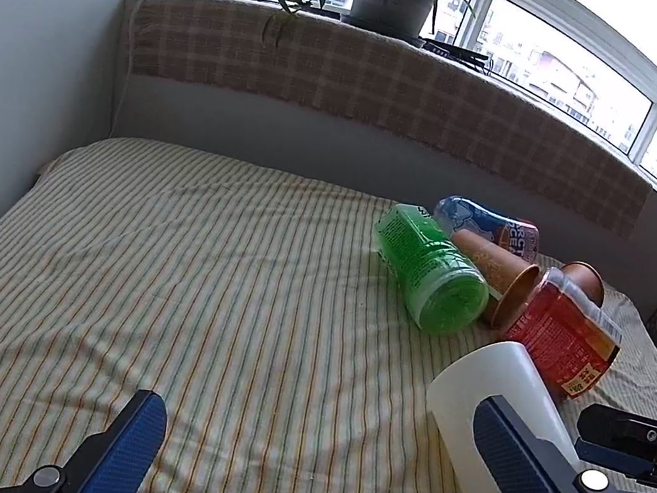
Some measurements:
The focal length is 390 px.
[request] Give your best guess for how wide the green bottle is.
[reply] About 5.5 cm.
